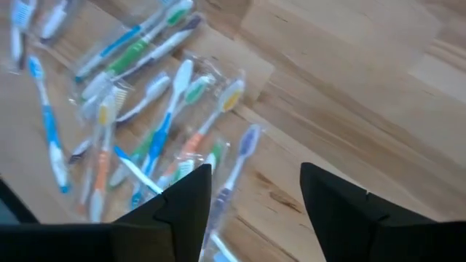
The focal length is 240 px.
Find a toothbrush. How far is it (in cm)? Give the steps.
Position in the image: (55, 153)
Endpoints: (33, 56), (65, 193)
Apparent span = √((65 − 33)² + (193 − 56)²) = 141 px
True span ≈ 18.9 cm
Distance = focal length × true span / apparent span = 240 × 18.9 / 141 = 32.2 cm
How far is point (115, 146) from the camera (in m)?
0.268
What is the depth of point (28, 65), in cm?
32.0
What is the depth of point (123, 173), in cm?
26.8
